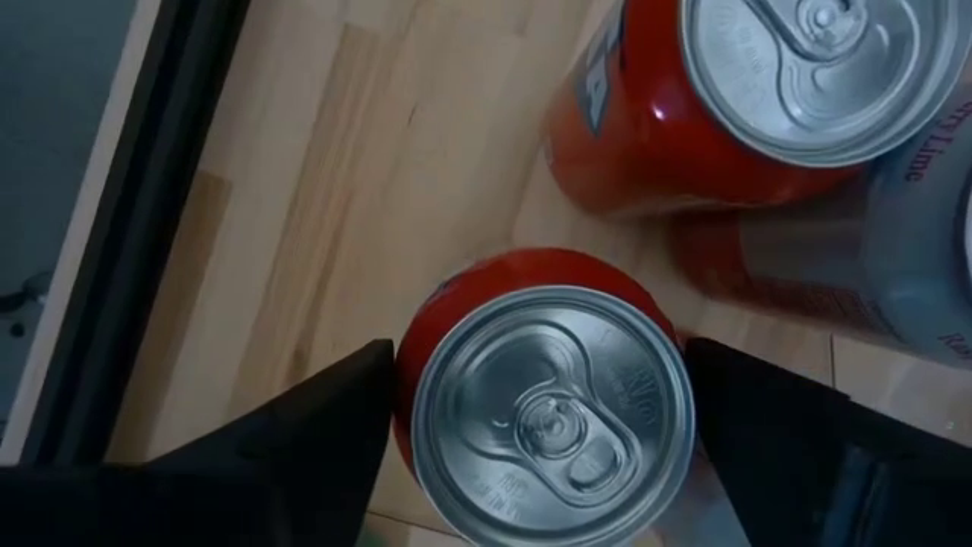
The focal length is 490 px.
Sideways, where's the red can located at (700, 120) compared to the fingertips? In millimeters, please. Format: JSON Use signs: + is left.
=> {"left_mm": -27}
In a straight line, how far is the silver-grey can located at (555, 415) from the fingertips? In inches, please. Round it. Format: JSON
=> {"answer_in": 1}
